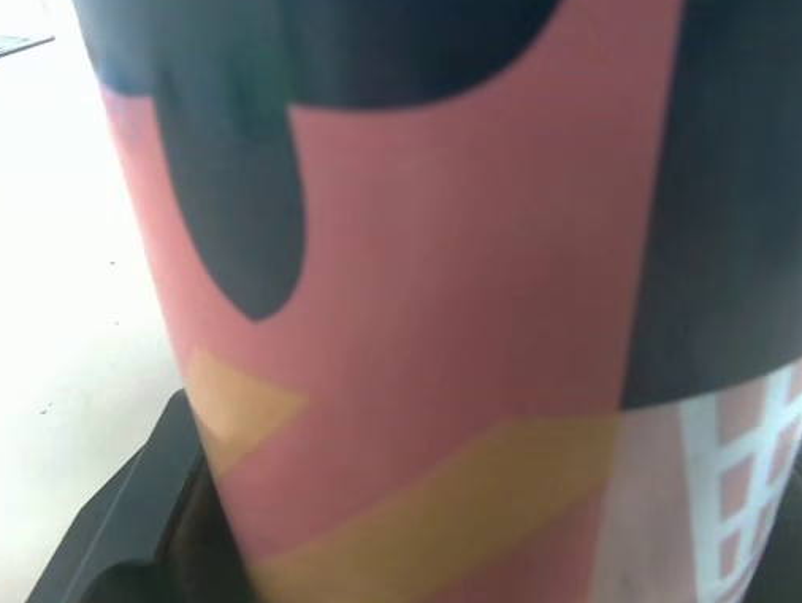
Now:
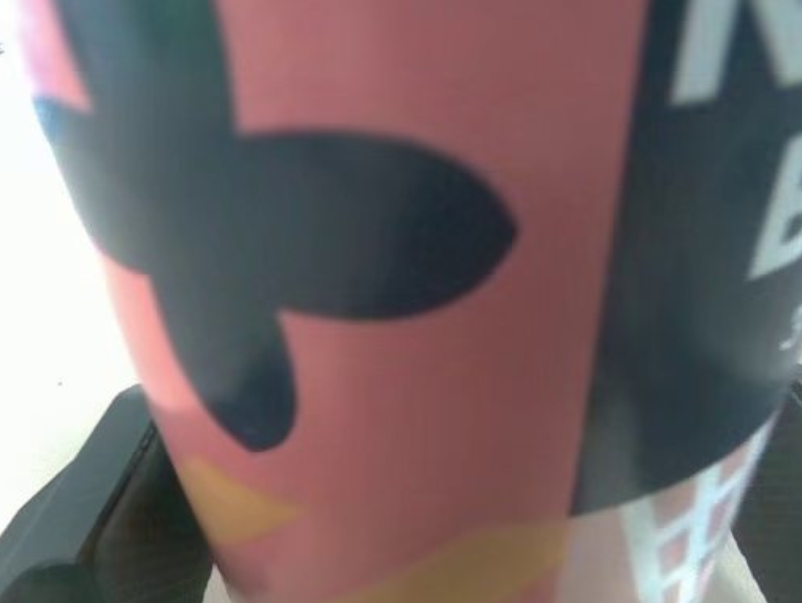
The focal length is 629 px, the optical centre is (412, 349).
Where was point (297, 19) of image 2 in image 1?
out of view
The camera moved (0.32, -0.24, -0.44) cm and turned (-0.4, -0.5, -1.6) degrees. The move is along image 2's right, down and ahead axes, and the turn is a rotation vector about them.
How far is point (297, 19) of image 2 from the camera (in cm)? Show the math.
In image 1: out of view, so can't triangulate
Estimated depth ~ 3.5 cm
